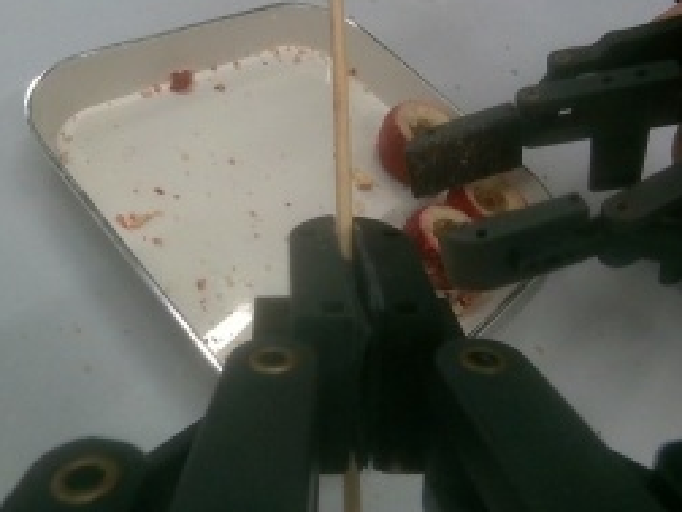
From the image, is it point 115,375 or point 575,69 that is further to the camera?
point 575,69

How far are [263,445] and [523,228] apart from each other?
0.12 meters

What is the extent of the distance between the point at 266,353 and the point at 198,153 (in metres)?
0.14

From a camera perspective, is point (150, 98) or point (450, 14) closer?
point (150, 98)

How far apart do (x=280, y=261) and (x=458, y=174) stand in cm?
7.0

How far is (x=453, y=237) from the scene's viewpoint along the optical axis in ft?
0.54

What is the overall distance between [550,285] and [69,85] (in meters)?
0.19

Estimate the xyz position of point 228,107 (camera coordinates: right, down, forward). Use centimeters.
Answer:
(-4.3, -5.7, 21.7)

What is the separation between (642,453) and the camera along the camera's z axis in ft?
0.65

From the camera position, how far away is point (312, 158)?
0.22 metres

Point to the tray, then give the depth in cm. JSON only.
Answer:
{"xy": [120, 63], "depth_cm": 19.4}

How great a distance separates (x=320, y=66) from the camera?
0.25 m

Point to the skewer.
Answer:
(336, 55)

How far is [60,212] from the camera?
16.9 cm

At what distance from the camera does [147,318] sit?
0.527ft

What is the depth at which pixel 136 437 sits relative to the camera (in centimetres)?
14.2

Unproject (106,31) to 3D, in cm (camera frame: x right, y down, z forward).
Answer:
(-9.3, -9.0, 22.2)

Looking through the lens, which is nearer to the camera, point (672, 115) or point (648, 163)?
point (672, 115)

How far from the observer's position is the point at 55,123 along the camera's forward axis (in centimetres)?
18.0
